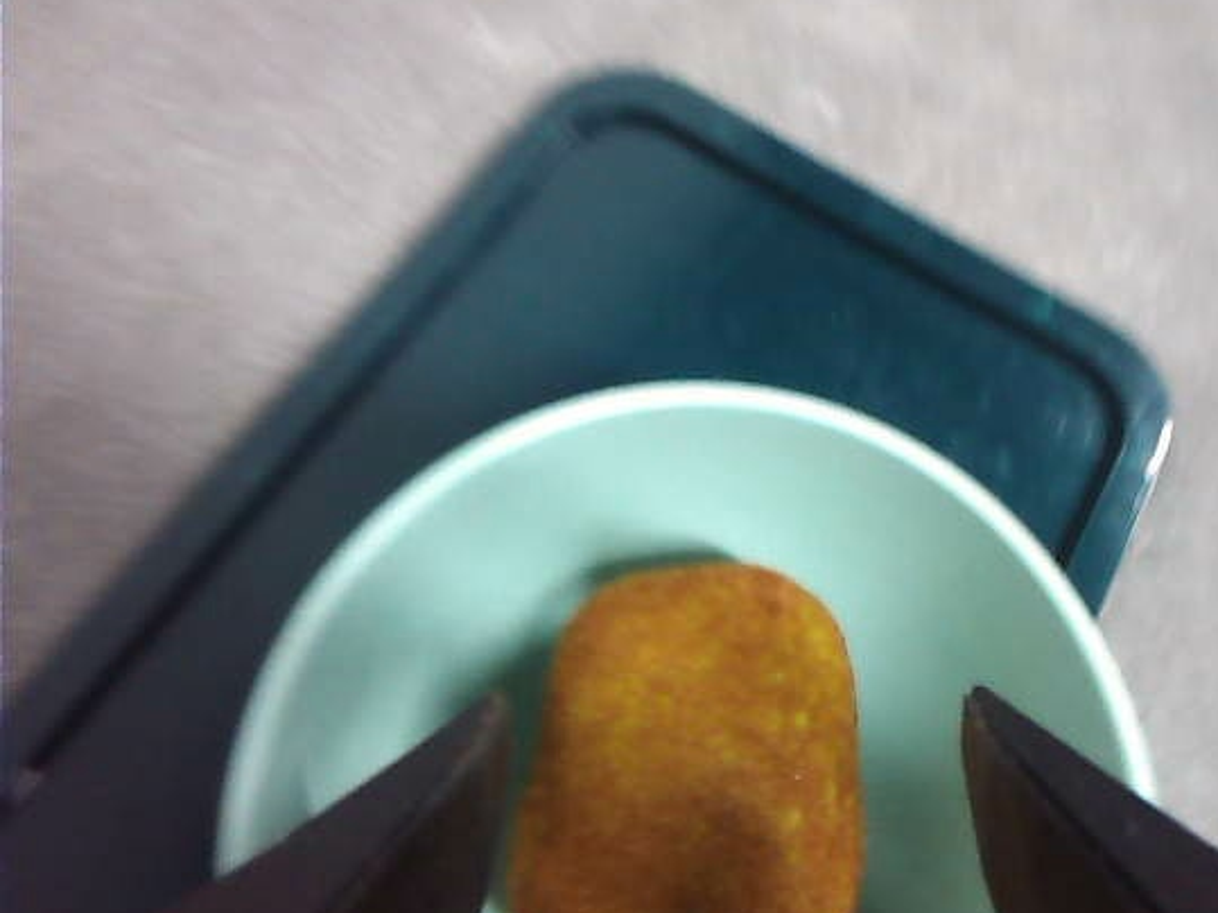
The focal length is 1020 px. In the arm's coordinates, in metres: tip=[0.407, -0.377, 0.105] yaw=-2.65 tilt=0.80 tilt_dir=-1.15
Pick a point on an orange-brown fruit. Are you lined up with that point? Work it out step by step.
Orange-brown fruit: at (692, 783)
Spot straight below the gripper: (733, 762)
Offset right in the picture ≈ -0.005 m
Offset up in the picture ≈ -0.003 m
Picture right, in the arm's axes = (cos(yaw), sin(yaw)) = (cos(-2.65), sin(-2.65)) = (-0.882, -0.472)
Picture up, in the arm's axes = (-sin(yaw), cos(yaw)) = (0.472, -0.882)
Move = offset right × picture right + offset up × picture up = -0.005 × (-0.882, -0.472) + (-0.003) × (0.472, -0.882) = (0.003, 0.005) m
New position = tip + move = (0.407, -0.377) + (0.003, 0.005) = (0.410, -0.372) m
Length of the move = √(0.003² + 0.005²) = 0.006 m
Lined up (within 0.02 m)? 0.006 < 0.02, so yes
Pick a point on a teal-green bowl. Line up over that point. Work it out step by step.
Teal-green bowl: at (450, 590)
Spot straight below the gripper: (733, 762)
Offset right in the picture ≈ -0.045 m
Offset up in the picture ≈ 0.029 m
Picture right, in the arm's axes = (cos(yaw), sin(yaw)) = (cos(-2.65), sin(-2.65)) = (-0.882, -0.472)
Picture up, in the arm's axes = (-sin(yaw), cos(yaw)) = (0.472, -0.882)
Move = offset right × picture right + offset up × picture up = -0.045 × (-0.882, -0.472) + 0.029 × (0.472, -0.882) = (0.053, -0.004) m
New position = tip + move = (0.407, -0.377) + (0.053, -0.004) = (0.460, -0.381) m
Length of the move = √(0.053² + (-0.004)²) = 0.053 m
Already lined up (within 0.02 m)? 0.053 ≥ 0.02, so no
